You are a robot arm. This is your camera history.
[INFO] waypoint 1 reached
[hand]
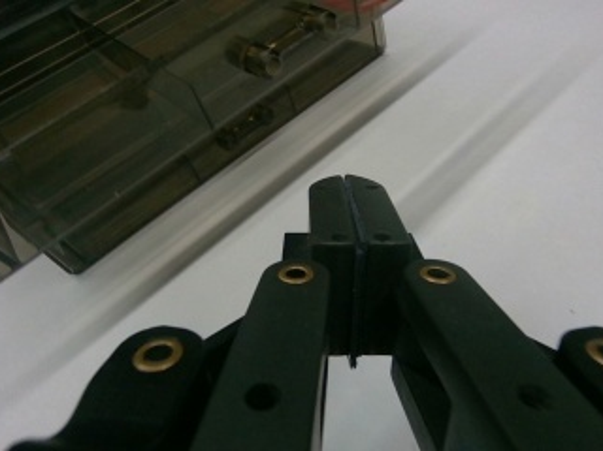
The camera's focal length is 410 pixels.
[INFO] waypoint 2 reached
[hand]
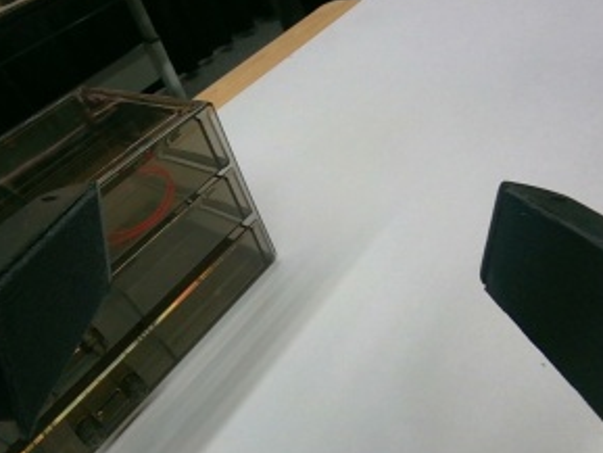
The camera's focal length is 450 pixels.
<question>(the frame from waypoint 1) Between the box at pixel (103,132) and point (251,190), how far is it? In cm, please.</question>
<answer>about 7.5 centimeters</answer>
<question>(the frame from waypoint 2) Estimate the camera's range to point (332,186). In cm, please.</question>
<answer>about 30.8 centimeters</answer>
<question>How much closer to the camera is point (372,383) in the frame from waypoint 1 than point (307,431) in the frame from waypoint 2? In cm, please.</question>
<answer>5.3 centimeters</answer>
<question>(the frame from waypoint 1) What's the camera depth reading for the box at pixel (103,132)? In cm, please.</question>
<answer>about 18.9 centimeters</answer>
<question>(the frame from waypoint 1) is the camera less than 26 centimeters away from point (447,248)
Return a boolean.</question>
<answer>true</answer>
